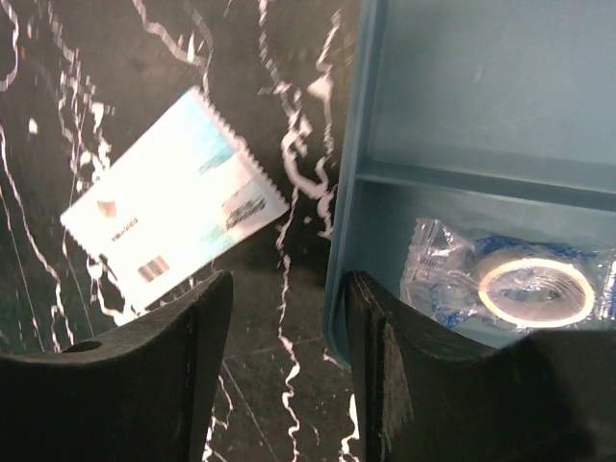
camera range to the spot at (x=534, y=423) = 0.037 m
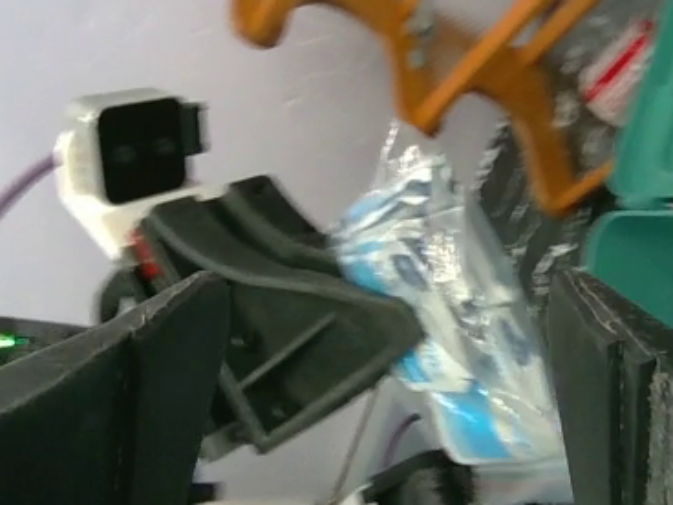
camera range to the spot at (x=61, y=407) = 0.084 m
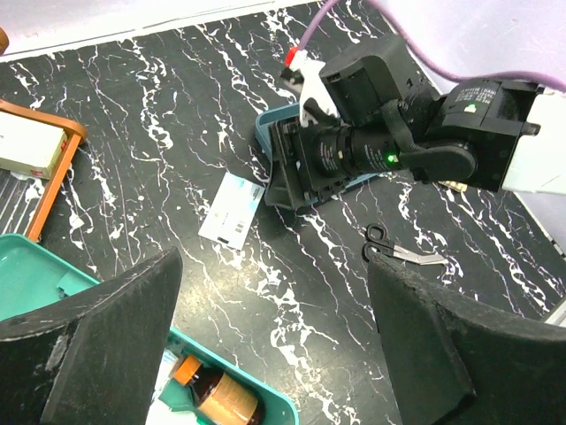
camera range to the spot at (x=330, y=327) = 0.455 m
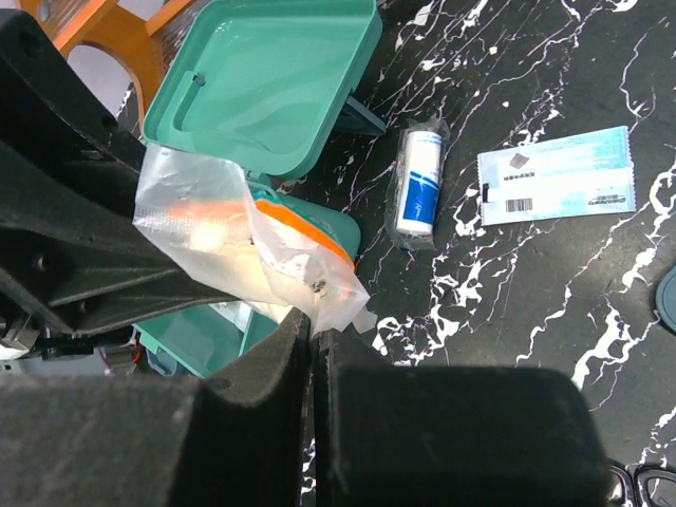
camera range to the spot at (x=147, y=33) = 0.578 m
